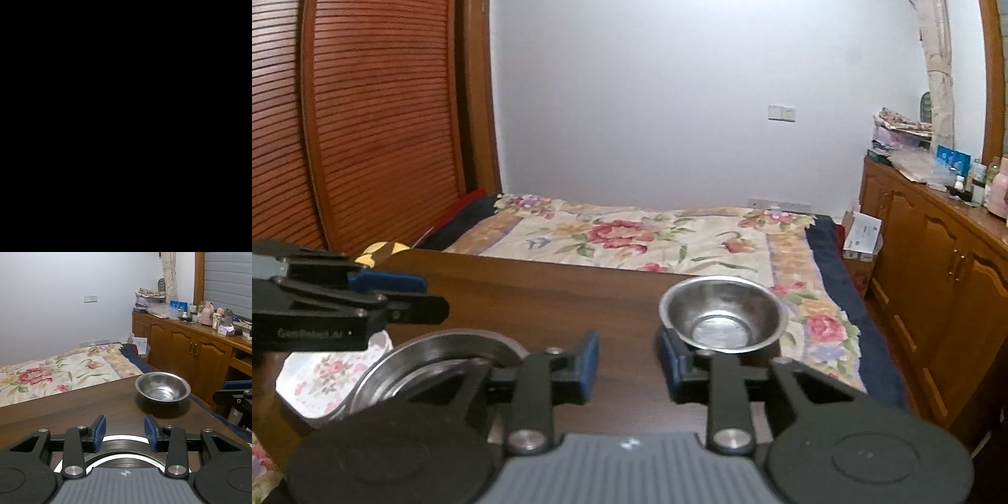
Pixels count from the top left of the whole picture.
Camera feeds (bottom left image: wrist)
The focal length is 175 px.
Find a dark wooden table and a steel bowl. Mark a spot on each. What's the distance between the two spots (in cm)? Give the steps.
Dark wooden table: pixel (55, 420), depth ≈ 34.7 cm
Steel bowl: pixel (162, 389), depth ≈ 46.0 cm
Difference in the image plane ≈ 25.7 cm
Depth difference = 46.0 - 34.7 = 11.3 cm
Distance = √(difference in the image plane² + depth difference²) = √(25.7² + 11.3²) = 28.1 cm
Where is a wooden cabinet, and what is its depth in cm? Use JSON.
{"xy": [191, 347], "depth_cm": 149.0}
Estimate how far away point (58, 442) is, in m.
0.09
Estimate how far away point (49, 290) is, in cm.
170.2
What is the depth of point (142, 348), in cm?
215.9
